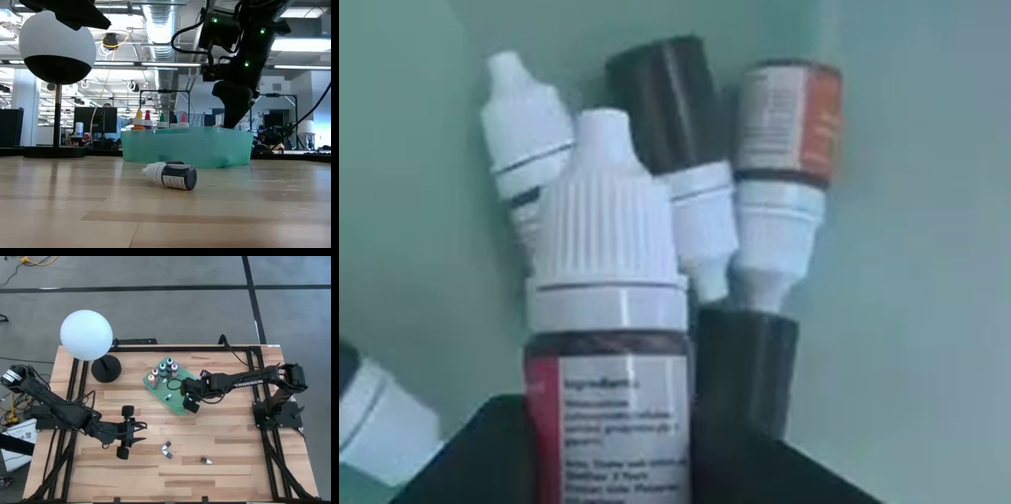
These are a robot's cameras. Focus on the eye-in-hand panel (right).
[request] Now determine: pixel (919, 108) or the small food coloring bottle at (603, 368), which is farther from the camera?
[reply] pixel (919, 108)
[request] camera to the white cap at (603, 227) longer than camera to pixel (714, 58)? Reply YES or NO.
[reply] NO
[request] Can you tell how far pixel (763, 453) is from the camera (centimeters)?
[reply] 9.1cm
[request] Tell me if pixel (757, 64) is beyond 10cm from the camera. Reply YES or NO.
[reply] YES
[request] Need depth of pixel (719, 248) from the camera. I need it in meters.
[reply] 0.176m
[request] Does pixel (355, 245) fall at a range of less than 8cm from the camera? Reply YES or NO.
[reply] NO
